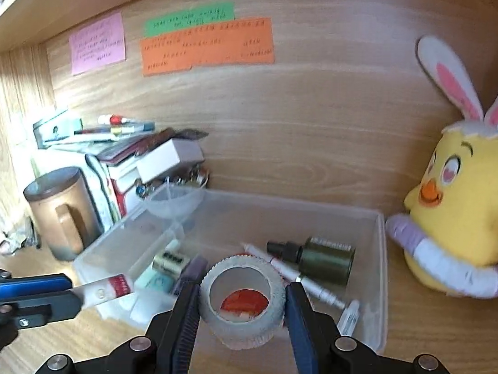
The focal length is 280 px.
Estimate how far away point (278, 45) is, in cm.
29.8
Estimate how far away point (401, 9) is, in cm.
21.3
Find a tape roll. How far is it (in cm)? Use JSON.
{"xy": [241, 272], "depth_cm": 12.4}
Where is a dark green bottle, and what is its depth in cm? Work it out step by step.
Location: (322, 259)
Endpoints: (304, 274), (313, 237)
Size in the image = √((313 - 304)² + (274 - 237)²) = 38 px
True size ≈ 3.9 cm
Depth = focal length · true size / size in the image = 280 · 3.9 / 38 = 28.7 cm
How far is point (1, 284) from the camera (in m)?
0.122
